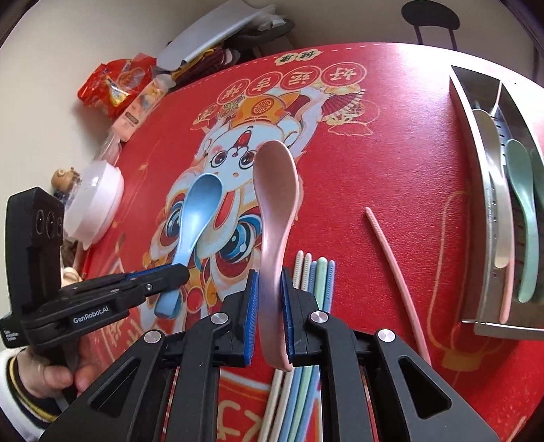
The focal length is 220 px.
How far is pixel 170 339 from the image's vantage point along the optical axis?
0.068m

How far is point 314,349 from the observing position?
2.57 inches

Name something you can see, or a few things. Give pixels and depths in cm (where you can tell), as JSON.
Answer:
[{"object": "white spoon", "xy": [503, 215]}, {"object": "metal tray", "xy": [481, 238]}, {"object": "single pink chopstick", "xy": [394, 269], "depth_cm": 13.4}, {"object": "green spoon", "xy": [531, 232]}, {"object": "pink spoon", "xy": [277, 203], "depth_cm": 13.0}, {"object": "white bowl", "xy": [97, 203], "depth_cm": 32.8}]

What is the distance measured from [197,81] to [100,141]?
42.9cm

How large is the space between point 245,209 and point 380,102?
204 mm

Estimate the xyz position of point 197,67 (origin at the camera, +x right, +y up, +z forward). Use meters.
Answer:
(-0.265, 0.557, 0.602)

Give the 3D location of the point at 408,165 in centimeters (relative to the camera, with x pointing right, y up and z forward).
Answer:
(12.4, 5.1, 16.3)

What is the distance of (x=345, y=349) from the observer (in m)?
0.059

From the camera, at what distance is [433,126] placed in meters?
0.164

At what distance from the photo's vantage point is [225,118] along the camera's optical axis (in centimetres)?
32.4

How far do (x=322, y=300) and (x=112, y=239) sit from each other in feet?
1.354

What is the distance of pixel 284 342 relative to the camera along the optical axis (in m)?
0.101

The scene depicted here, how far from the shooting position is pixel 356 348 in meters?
0.063

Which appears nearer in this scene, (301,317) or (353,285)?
(301,317)

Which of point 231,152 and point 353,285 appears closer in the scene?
point 353,285

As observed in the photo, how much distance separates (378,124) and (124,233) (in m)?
0.423

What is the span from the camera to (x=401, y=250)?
0.460 feet

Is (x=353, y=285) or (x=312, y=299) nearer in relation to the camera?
(x=312, y=299)
